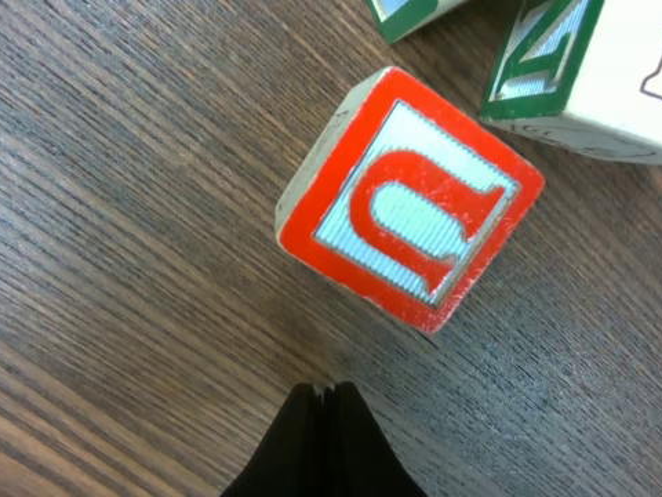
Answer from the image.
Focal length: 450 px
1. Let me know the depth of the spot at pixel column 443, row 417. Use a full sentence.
From the viewpoint of this photo, the spot at pixel column 443, row 417 is 0.110 meters away.
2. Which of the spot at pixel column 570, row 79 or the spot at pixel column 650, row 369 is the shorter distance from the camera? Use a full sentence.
In the depth comparison of the spot at pixel column 570, row 79 and the spot at pixel column 650, row 369, the closer one is the spot at pixel column 570, row 79.
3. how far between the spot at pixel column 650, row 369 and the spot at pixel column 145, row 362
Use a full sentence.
As the crow flies, the spot at pixel column 650, row 369 to the spot at pixel column 145, row 362 is 0.124 meters.
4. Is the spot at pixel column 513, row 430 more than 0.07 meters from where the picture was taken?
Yep
